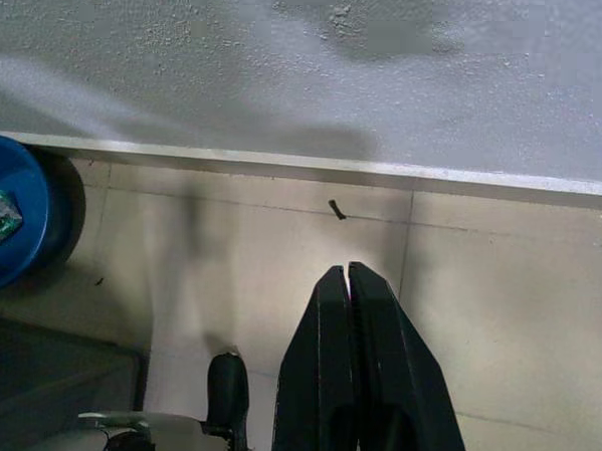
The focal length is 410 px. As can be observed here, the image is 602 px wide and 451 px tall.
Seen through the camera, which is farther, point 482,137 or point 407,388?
point 482,137

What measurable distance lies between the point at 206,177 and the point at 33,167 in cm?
29.9

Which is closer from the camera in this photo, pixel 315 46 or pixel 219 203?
pixel 315 46

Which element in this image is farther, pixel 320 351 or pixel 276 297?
pixel 276 297

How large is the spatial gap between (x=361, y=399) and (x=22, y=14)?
39.7 cm

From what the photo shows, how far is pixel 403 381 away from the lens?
69 millimetres

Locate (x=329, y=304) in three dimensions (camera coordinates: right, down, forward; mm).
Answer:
(6, 16, 82)

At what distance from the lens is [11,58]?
41.5cm

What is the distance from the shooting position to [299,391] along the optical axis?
0.07 m

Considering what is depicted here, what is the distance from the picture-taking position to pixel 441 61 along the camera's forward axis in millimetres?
300

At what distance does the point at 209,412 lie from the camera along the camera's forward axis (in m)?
0.68

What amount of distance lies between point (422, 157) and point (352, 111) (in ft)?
0.53

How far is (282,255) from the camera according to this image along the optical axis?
72.7cm

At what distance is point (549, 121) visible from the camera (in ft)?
1.22

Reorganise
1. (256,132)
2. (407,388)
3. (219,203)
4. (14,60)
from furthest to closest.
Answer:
1. (219,203)
2. (256,132)
3. (14,60)
4. (407,388)

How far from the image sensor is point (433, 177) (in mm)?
590

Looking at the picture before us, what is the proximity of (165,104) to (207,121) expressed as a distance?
5.6 centimetres

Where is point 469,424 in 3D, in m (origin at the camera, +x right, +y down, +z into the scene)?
(0.270, 0.319, 0.641)

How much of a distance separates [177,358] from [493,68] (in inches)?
26.78

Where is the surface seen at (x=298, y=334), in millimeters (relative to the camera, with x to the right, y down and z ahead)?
(0, 22, 82)

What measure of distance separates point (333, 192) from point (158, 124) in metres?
0.32

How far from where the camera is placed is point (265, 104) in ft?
1.43

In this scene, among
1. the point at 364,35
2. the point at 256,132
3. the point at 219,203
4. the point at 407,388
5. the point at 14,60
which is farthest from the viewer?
the point at 219,203
